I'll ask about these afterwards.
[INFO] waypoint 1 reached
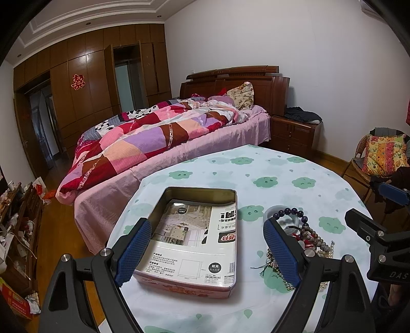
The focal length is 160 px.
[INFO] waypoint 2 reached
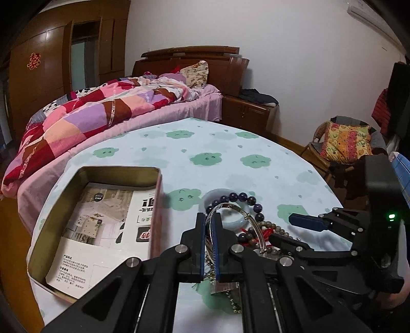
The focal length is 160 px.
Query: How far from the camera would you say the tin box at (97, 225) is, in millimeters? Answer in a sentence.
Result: Seen from the camera, the tin box at (97, 225) lies at a depth of 170 millimetres.
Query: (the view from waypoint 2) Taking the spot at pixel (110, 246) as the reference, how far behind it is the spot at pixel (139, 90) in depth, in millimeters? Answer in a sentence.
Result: Compared with the spot at pixel (110, 246), the spot at pixel (139, 90) is farther from the lens by 895 millimetres.
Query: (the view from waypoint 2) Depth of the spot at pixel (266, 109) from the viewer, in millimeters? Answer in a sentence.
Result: The camera depth at the spot at pixel (266, 109) is 1313 millimetres.
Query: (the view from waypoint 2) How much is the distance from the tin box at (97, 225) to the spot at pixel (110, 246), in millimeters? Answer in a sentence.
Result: The distance from the tin box at (97, 225) to the spot at pixel (110, 246) is 41 millimetres.
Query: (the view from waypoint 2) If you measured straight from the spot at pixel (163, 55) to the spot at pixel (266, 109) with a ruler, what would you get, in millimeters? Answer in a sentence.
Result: The direct distance between the spot at pixel (163, 55) and the spot at pixel (266, 109) works out to 1754 millimetres.
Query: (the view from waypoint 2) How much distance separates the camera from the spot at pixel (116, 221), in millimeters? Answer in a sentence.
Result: The depth of the spot at pixel (116, 221) is 183 millimetres.
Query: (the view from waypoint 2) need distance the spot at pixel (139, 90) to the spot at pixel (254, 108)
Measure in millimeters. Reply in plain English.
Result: Straight-line distance, the spot at pixel (139, 90) to the spot at pixel (254, 108): 1047 millimetres.
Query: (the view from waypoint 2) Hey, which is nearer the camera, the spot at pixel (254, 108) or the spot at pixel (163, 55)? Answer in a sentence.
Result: Comparing how far the spot at pixel (254, 108) and the spot at pixel (163, 55) are from the camera, the nearer is the spot at pixel (254, 108).
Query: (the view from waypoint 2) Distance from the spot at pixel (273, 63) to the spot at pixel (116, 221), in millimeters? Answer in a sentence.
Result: Measured in 3D, the distance from the spot at pixel (116, 221) to the spot at pixel (273, 63) is 1911 millimetres.
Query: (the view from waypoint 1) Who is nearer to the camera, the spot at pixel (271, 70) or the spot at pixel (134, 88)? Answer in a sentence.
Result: Of the spot at pixel (271, 70) and the spot at pixel (134, 88), the one in front from the camera's view is the spot at pixel (271, 70).
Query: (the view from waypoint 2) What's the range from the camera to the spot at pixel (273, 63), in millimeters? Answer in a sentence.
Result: The spot at pixel (273, 63) is at a depth of 1288 millimetres.
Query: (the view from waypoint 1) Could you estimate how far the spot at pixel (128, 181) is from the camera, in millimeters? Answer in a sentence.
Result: The range from the camera to the spot at pixel (128, 181) is 776 millimetres.
